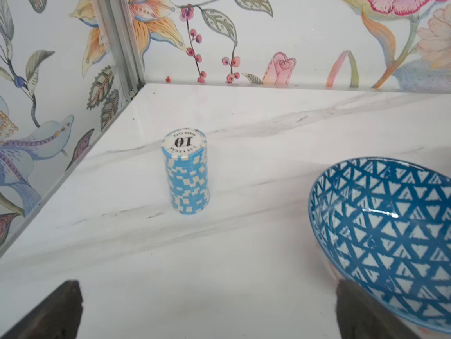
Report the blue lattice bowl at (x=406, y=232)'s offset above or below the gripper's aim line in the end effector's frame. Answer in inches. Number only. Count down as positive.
2.4
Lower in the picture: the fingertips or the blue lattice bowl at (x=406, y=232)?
the fingertips
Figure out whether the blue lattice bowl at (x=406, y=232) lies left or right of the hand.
right
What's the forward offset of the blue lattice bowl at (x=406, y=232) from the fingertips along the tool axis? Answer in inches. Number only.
3.6
